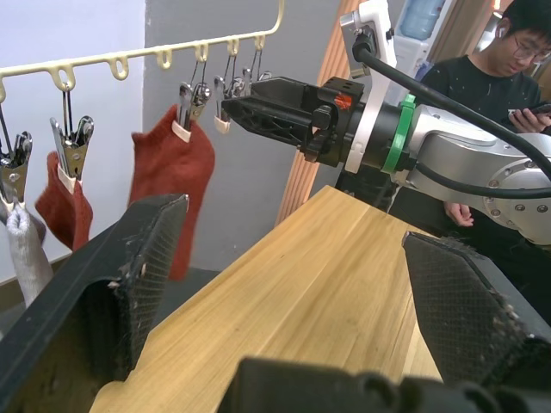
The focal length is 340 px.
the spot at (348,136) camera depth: 9.5 inches
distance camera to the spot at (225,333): 14.1 inches
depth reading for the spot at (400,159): 9.4 inches
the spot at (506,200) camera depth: 8.7 inches
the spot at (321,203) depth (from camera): 24.3 inches
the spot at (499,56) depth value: 35.6 inches
